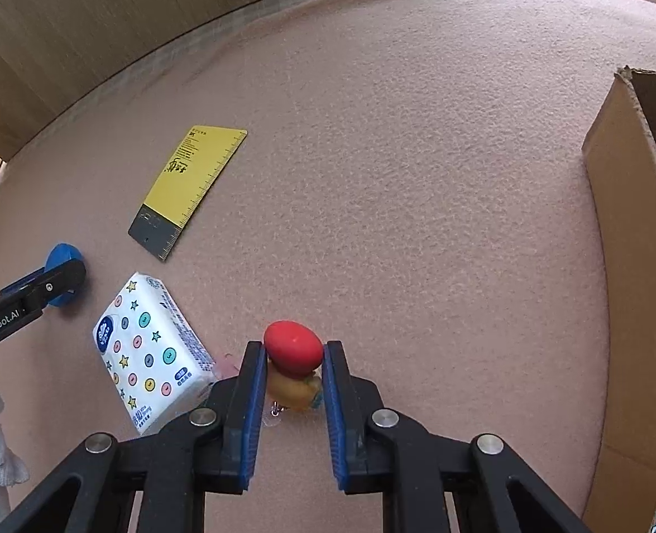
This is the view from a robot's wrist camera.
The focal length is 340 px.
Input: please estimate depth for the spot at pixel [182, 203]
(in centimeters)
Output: Looks like 20.1cm.
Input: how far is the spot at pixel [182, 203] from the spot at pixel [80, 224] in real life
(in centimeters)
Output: 12.0cm
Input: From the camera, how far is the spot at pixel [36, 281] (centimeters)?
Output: Its depth is about 15.7cm.
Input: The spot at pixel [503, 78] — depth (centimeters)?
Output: About 16.9cm.
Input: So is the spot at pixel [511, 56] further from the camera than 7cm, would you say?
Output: Yes
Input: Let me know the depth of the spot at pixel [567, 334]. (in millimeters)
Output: Estimated at 128mm.
